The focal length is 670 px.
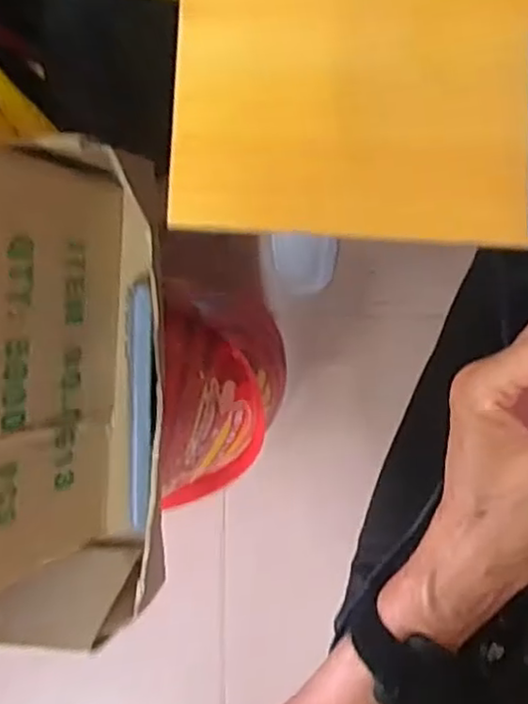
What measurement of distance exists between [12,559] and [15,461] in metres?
0.066

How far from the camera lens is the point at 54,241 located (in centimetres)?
45.7

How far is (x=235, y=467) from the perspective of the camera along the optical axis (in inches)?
29.81

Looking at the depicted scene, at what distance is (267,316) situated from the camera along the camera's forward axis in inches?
33.30

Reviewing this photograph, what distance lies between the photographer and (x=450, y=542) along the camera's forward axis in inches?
10.05

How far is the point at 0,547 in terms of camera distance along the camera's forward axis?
0.453 m

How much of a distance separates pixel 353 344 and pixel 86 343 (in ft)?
1.382

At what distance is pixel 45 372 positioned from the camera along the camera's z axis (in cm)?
46.4

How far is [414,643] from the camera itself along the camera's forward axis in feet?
0.892

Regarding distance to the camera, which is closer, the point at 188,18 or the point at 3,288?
the point at 188,18

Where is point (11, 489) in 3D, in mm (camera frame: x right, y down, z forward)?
(-147, 82, 451)

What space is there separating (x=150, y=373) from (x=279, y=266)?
0.403m

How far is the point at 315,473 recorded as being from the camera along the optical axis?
0.862 m

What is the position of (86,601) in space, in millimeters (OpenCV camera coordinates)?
(-121, 179, 528)

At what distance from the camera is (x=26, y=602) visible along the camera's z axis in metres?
0.492

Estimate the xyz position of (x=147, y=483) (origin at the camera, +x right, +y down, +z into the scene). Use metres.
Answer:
(-0.070, 0.085, 0.464)

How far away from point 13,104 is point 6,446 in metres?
0.555

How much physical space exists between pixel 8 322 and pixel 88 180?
0.116 meters

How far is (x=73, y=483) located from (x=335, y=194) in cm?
28.6
